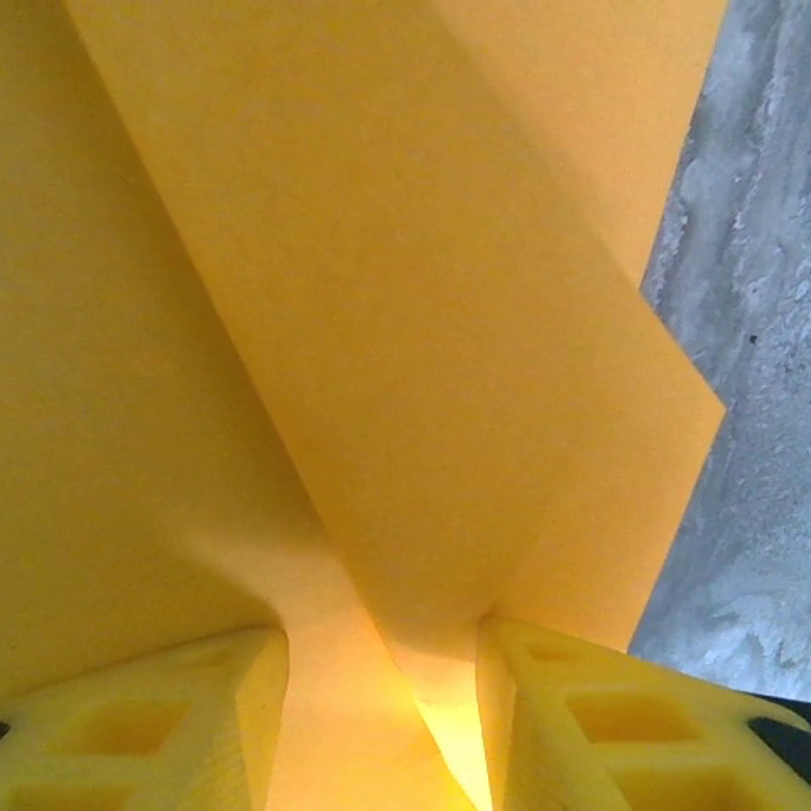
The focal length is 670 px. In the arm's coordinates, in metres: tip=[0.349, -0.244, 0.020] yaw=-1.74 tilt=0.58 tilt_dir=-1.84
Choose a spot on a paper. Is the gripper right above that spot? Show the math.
Paper: pixel (370, 303)
Going straight down, the gripper lands at: (357, 639)
Offset right in the image ≈ 0.003 m
Offset up in the image ≈ 0.050 m
Image right, in the arm's axes = (cos(yaw), sin(yaw)) = (cos(-1.74), sin(-1.74)) = (-0.168, -0.986)
Image up, in the arm's axes = (-sin(yaw), cos(yaw)) = (0.986, -0.168)
Move = offset right × image right + offset up × image up = 0.003 × (-0.168, -0.986) + 0.050 × (0.986, -0.168) = (0.049, -0.011) m
Goal = tip + move = (0.349, -0.244) + (0.049, -0.011) = (0.398, -0.255) m
Length of the move = √(0.049² + (-0.011)²) = 0.050 m
Lined up (within 0.02 m)? 0.050 ≥ 0.02, so no
